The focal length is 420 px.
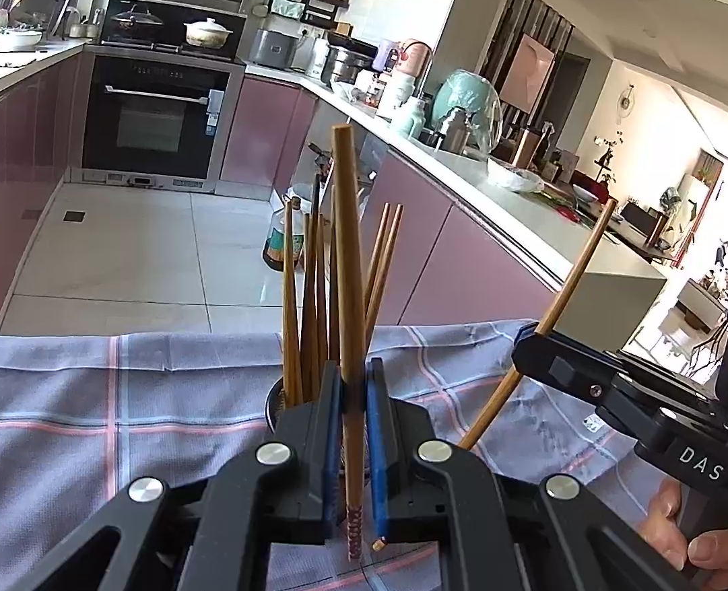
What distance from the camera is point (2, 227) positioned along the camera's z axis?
0.917 metres

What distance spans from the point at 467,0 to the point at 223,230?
1618 mm

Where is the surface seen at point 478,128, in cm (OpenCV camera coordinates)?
(47.8, -68.0, 156.9)

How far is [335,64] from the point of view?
1842 millimetres

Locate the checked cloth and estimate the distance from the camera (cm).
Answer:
[11, 417], 21.9 cm

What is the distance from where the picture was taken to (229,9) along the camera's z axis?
6.475 feet

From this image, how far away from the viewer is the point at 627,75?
3.492m

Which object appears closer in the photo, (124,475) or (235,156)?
(124,475)

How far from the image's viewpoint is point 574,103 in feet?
12.272

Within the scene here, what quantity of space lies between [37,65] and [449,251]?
145.0 centimetres

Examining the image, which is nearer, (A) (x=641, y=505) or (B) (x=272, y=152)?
(A) (x=641, y=505)

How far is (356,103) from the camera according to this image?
5.371 feet

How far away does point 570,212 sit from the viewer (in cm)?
119.0

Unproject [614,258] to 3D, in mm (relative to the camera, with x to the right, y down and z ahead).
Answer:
(654, -85, 937)

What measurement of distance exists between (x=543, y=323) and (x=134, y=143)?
2.302 m

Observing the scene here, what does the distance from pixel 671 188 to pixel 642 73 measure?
5.714 feet

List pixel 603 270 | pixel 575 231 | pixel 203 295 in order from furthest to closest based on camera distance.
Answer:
1. pixel 203 295
2. pixel 575 231
3. pixel 603 270

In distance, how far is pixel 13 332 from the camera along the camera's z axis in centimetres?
99.4
